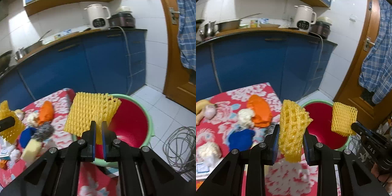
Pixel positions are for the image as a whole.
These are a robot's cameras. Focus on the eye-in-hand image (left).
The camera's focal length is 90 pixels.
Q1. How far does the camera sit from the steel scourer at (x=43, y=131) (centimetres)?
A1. Approx. 22.5 centimetres.

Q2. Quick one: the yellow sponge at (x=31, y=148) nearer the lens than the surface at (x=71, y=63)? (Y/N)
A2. Y.

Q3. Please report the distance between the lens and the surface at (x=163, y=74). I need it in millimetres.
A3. Approx. 879 millimetres.

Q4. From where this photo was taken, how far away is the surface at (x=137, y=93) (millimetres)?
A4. Approx. 1128 millimetres.

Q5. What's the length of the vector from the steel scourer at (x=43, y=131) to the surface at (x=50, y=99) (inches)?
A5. Approx. 8.9 inches.

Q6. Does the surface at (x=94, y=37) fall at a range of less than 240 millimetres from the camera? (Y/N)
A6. N.

